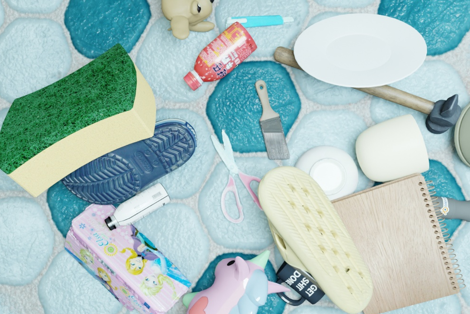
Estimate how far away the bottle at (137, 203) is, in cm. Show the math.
Edge pixels: (106, 225), (166, 191)
Real size: about 12.1 cm
Size in the image = sqrt((166 - 106)^2 + (225 - 191)^2) = 69 px
Focal length: about 430 px
Distance = focal length * real size / size in the image = 430 * 12.1 / 69 = 75.4 cm
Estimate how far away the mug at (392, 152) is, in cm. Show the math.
Edge pixels: (357, 160), (424, 141)
Real size: about 11.5 cm
Size in the image = sqrt((424 - 357)^2 + (160 - 141)^2) = 70 px
Distance = focal length * real size / size in the image = 430 * 11.5 / 70 = 70.6 cm
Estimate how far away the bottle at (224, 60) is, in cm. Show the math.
Edge pixels: (187, 84), (248, 32)
Real size: about 14.2 cm
Size in the image = sqrt((248 - 187)^2 + (84 - 32)^2) = 80 px
Distance = focal length * real size / size in the image = 430 * 14.2 / 80 = 76.3 cm
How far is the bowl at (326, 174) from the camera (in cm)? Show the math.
Edge pixels: (308, 149), (353, 192)
Real size: about 10.5 cm
Size in the image = sqrt((353 - 308)^2 + (192 - 149)^2) = 62 px
Distance = focal length * real size / size in the image = 430 * 10.5 / 62 = 72.8 cm
